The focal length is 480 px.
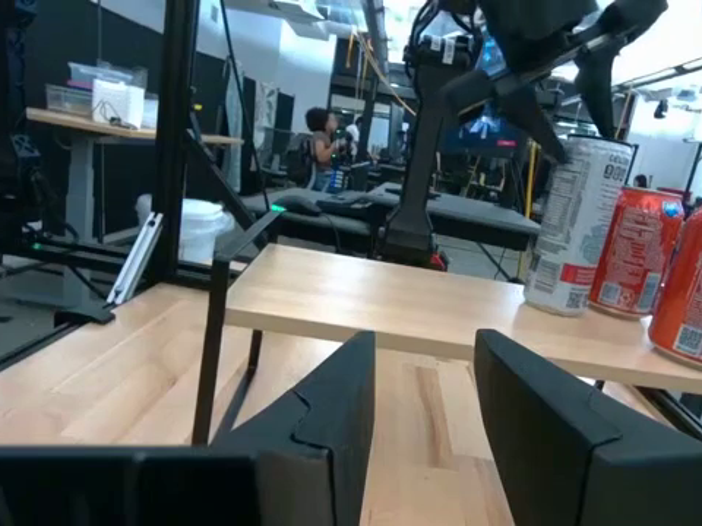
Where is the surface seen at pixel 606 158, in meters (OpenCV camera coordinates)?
(0.204, -0.084, 0.363)

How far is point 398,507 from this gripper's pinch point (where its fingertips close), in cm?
30.3

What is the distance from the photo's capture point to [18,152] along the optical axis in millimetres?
726

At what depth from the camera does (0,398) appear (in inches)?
16.55

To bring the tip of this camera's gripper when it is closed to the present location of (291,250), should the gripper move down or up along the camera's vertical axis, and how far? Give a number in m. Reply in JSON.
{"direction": "up", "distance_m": 0.031}

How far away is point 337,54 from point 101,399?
417.6 cm

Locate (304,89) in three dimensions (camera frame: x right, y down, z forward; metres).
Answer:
(-0.403, -1.548, 4.273)

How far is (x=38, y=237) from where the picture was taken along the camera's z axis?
0.79 m

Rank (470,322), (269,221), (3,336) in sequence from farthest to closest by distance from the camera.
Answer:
1. (3,336)
2. (269,221)
3. (470,322)

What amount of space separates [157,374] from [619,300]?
448mm

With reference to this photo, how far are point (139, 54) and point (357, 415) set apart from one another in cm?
323.2

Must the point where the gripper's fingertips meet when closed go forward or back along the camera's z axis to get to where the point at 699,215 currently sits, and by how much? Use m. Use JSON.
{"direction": "forward", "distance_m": 0.216}

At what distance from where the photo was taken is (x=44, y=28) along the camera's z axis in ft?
7.24

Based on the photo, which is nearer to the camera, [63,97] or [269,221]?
[269,221]

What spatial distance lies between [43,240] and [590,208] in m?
0.80

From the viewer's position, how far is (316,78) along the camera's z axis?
423.5cm

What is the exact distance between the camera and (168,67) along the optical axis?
67.9 cm

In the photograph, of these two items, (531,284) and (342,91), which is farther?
(342,91)

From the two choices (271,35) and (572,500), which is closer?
(572,500)

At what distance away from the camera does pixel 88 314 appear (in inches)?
22.99

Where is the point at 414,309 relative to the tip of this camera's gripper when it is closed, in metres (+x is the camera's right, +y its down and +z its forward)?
(0.031, 0.017, 0.255)

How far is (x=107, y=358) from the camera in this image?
1.665 ft

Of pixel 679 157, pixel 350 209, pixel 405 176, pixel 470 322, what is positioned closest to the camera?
pixel 470 322

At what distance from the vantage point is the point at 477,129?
1163 mm

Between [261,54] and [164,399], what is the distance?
4.32 meters

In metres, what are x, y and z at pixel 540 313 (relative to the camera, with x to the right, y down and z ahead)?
(0.168, 0.045, 0.409)

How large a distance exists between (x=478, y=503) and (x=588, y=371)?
146 mm
